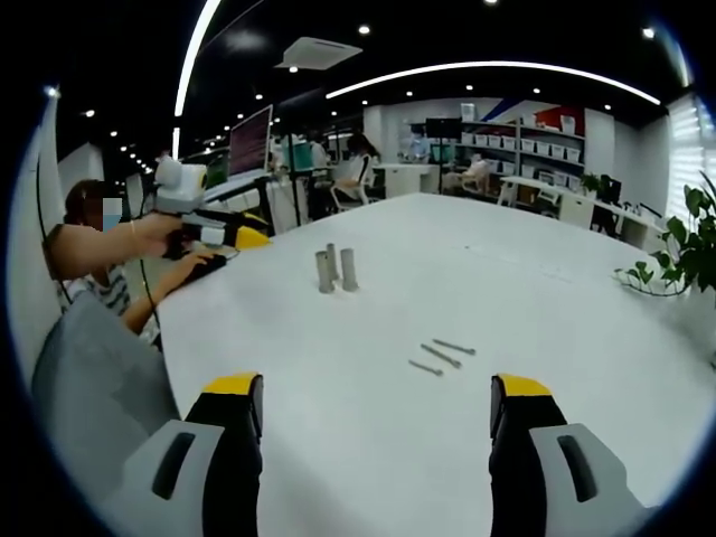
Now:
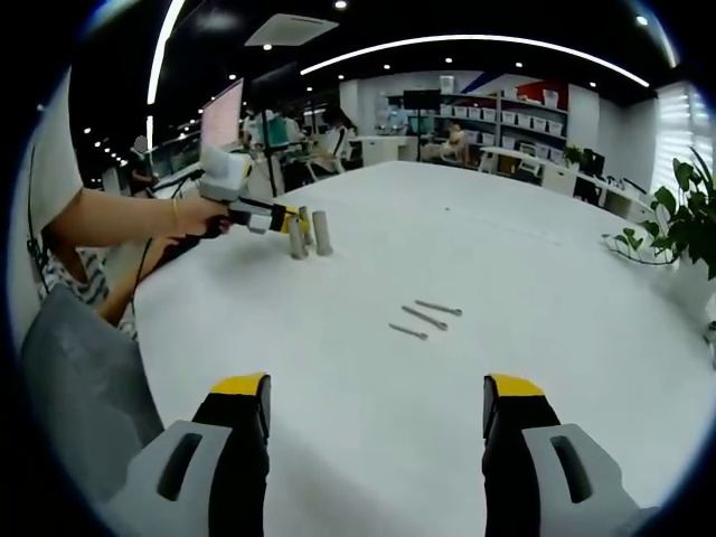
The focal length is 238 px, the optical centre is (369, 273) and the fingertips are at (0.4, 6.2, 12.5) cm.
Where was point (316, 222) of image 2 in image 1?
[343, 259]
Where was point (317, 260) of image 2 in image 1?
[342, 294]
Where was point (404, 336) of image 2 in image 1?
[420, 372]
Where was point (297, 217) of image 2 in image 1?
[325, 254]
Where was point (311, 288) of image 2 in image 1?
[336, 322]
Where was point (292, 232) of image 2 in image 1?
[321, 267]
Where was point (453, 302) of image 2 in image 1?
[468, 342]
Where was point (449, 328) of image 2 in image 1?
[463, 366]
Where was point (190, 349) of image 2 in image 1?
[216, 368]
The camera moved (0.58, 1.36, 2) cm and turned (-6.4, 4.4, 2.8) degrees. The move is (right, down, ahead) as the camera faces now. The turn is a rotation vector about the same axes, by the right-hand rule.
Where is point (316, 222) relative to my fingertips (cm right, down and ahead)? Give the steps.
In image 1: (343, 259)
Lens distortion: too large to triangulate
Depth: about 32.1 cm
Right of the camera: about -7.4 cm
Down from the camera: about -7.2 cm
From the fingertips = (right, down, depth) - fingertips = (-7.4, -7.2, 32.1) - (0.4, 6.2, 12.5) = (-7.8, -13.4, 19.6) cm
Would closing now pinch that exact spot? no
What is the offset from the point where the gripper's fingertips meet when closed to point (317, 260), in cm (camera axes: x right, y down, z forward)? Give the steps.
In image 1: (342, 294)
Lens distortion: small
With the camera's turn undone = (342, 294) rotated by (6.4, -4.4, -2.8) degrees = (324, 269)
Parallax in y = 269 - 260 = 9 px, too small to triangulate
Depth: about 33.6 cm
Right of the camera: about -7.5 cm
Down from the camera: about -2.0 cm
From the fingertips = (right, down, depth) - fingertips = (-7.5, -2.0, 33.6) - (0.4, 6.2, 12.5) = (-7.9, -8.2, 21.1) cm
Would closing now pinch that exact spot? no
